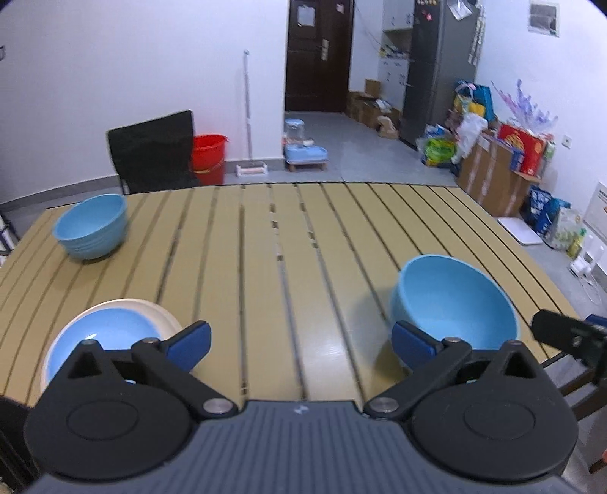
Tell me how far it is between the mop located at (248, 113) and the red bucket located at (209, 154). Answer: About 0.40 metres
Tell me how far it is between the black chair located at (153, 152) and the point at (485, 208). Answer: About 2.01 metres
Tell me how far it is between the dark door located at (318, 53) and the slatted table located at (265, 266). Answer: About 3.95 metres
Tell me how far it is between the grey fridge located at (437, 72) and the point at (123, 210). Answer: About 2.73 metres
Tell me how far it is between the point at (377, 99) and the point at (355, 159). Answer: About 1.88 metres
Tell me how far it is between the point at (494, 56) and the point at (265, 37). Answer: About 2.12 metres
